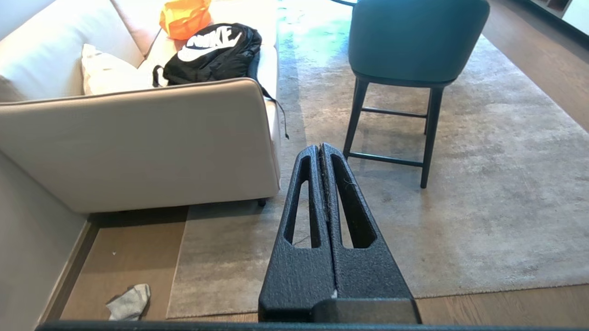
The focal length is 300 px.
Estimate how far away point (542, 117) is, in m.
1.557
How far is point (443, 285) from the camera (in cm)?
104.6
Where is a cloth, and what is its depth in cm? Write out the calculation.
Location: (129, 301)
Endpoints: (108, 302), (149, 302)
Apparent size = 149 − 108 = 41 px
Physical size ≈ 13.8 cm
Distance = focal length × physical size ÷ apparent size = 300 × 13.8 ÷ 41 = 101.0 cm
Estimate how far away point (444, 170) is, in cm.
137.8
